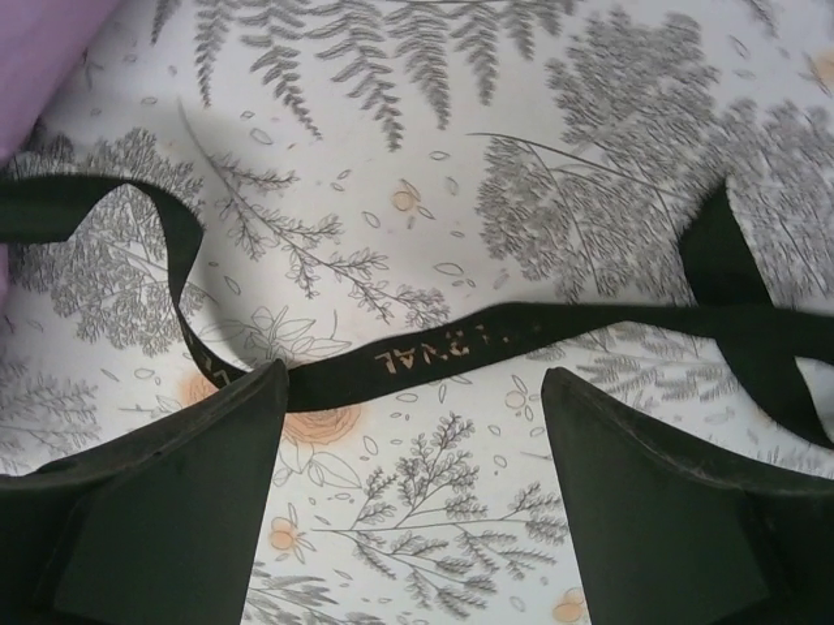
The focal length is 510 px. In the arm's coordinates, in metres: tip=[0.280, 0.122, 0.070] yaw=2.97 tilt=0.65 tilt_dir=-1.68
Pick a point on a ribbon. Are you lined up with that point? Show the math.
Ribbon: pixel (430, 347)
Going straight down, the gripper lands at: (422, 324)
Gap right in the picture ≈ 0.003 m
Gap up in the picture ≈ -0.010 m
Picture right, in the arm's axes = (cos(yaw), sin(yaw)) = (cos(2.97), sin(2.97)) = (-0.985, 0.171)
Picture up, in the arm's axes = (-sin(yaw), cos(yaw)) = (-0.171, -0.985)
Move = gap right × picture right + gap up × picture up = 0.003 × (-0.985, 0.171) + (-0.010) × (-0.171, -0.985) = (-0.001, 0.010) m
New position = tip + move = (0.280, 0.122) + (-0.001, 0.010) = (0.279, 0.132) m
Length of the move = √((-0.001)² + 0.010²) = 0.010 m
Lined up (within 0.02 m)? 0.010 < 0.02, so yes
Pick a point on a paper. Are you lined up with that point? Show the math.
Paper: pixel (39, 54)
Going straight down, the gripper lands at: (422, 324)
Gap right in the picture ≈ -0.122 m
Gap up in the picture ≈ 0.095 m
Picture right, in the arm's axes = (cos(yaw), sin(yaw)) = (cos(2.97), sin(2.97)) = (-0.985, 0.171)
Picture up, in the arm's axes = (-sin(yaw), cos(yaw)) = (-0.171, -0.985)
Move = gap right × picture right + gap up × picture up = -0.122 × (-0.985, 0.171) + 0.095 × (-0.171, -0.985) = (0.104, -0.114) m
New position = tip + move = (0.280, 0.122) + (0.104, -0.114) = (0.384, 0.008) m
Length of the move = √(0.104² + (-0.114)²) = 0.154 m
Lined up (within 0.02 m)? 0.154 ≥ 0.02, so no
